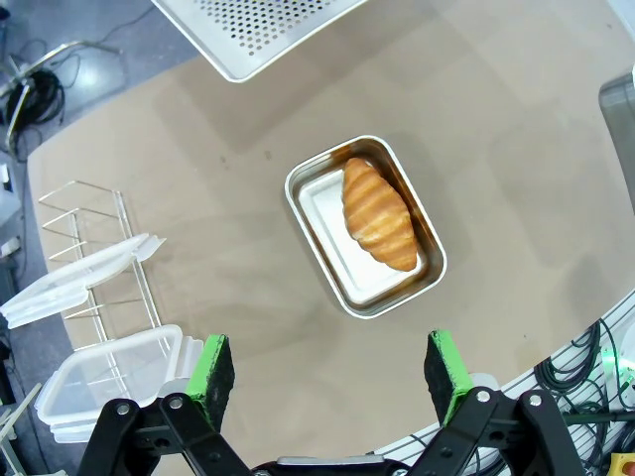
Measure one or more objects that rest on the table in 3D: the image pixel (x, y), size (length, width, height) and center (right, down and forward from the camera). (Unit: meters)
- rectangular metal tray: [367, 289], [0.191, 0.131, 0.048], [0.054, -0.012, 0.410] m

